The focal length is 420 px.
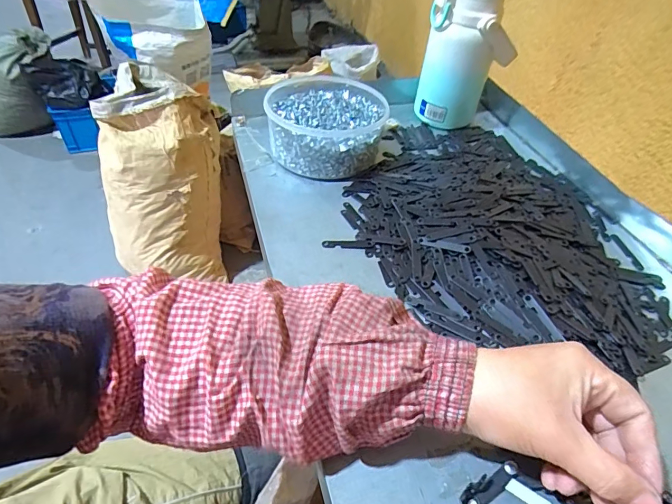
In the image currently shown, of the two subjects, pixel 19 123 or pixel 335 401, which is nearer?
pixel 335 401

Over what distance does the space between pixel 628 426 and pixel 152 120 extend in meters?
1.176

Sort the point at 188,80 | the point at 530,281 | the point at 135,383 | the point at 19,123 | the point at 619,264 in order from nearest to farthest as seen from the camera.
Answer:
the point at 135,383 < the point at 530,281 < the point at 619,264 < the point at 188,80 < the point at 19,123

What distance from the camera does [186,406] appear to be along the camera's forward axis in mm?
258

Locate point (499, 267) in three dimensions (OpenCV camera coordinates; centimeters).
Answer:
(15.6, 1.4, 40.4)

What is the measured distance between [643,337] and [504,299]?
12.3 cm

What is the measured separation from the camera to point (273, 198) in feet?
1.607

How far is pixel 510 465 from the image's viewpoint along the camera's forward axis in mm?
283

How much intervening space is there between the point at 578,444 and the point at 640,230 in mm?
352

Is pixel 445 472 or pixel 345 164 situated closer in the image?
pixel 445 472

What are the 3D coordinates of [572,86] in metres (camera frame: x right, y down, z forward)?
(0.793, -0.554, 1.422)

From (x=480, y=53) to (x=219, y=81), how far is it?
2.311m

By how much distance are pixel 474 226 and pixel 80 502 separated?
495mm

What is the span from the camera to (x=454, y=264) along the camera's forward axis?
15.99 inches

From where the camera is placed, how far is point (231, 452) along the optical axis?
536mm

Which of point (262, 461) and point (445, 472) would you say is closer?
point (445, 472)

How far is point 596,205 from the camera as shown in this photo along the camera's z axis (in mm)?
511

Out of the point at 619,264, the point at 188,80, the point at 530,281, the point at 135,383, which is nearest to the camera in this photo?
the point at 135,383

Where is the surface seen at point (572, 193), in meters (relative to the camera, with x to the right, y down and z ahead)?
(0.291, -0.072, 0.522)

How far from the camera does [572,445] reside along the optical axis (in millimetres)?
220

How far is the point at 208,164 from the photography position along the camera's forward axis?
48.68 inches

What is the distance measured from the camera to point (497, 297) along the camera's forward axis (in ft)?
1.245

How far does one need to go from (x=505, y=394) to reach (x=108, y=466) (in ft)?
1.600
